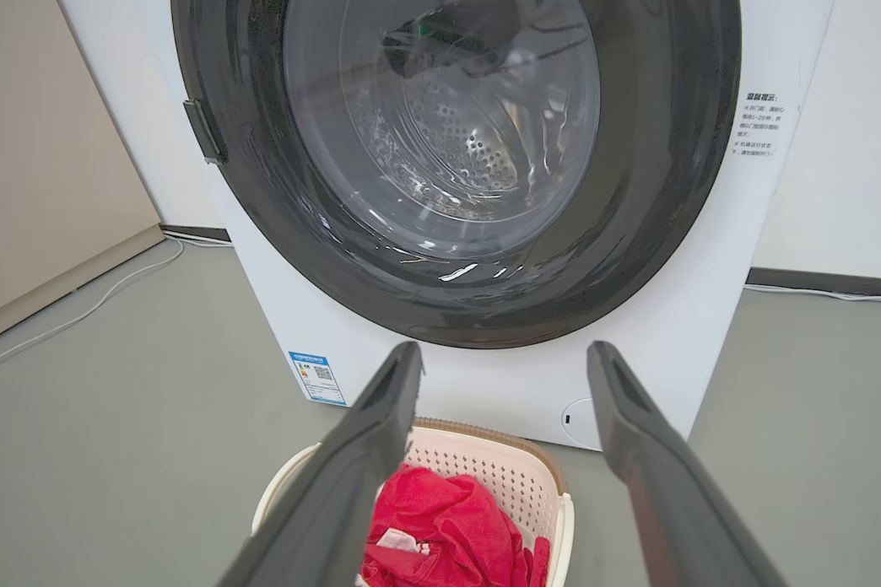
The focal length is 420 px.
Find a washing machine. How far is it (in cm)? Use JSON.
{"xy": [495, 145], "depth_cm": 44.2}
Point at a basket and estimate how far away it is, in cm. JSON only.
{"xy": [454, 449], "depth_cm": 53.3}
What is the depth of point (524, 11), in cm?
35.0
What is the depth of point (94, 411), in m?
0.81
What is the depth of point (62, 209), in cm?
121.2
